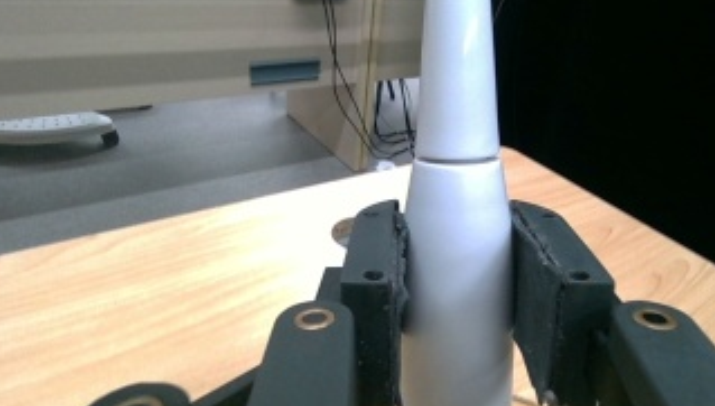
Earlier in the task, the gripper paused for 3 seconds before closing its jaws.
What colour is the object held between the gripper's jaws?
White

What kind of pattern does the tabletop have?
Wood grain

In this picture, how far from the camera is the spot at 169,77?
1.265 meters.

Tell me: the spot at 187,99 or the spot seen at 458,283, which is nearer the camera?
The spot seen at 458,283.

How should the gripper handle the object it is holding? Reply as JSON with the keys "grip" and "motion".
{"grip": "firm enough to stop it slipping, without squeezing hard", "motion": "move slowly and keep it upright"}

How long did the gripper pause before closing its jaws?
3 seconds

